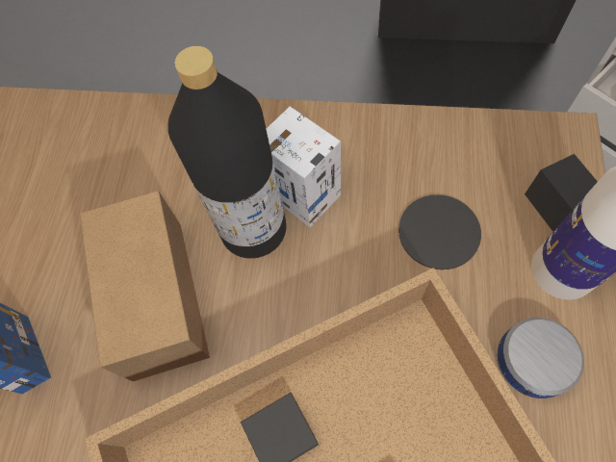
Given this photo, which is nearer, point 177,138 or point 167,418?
point 177,138

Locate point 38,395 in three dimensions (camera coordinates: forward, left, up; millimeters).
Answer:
(625, 316, -192)

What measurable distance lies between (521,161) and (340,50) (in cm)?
118.7

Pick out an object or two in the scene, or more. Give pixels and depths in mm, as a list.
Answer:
- bottle [227,155]: 468 mm
- coaster [440,232]: 678 mm
- box [305,165]: 583 mm

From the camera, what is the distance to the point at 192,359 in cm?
61.4

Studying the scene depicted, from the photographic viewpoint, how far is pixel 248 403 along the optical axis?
0.605m

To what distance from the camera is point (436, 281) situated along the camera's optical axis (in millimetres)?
577

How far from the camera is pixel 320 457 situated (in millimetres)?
578

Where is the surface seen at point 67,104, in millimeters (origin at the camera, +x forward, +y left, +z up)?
(801, 361, 190)

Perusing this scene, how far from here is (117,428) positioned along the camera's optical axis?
53.2cm

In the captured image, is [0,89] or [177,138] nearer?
[177,138]

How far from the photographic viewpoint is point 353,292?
0.655 meters

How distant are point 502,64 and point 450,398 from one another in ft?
4.629

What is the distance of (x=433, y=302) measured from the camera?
604 mm

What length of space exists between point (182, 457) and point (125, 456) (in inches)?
2.44

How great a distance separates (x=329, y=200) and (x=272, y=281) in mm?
127

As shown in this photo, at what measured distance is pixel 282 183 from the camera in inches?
25.19

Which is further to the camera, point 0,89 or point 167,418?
point 0,89
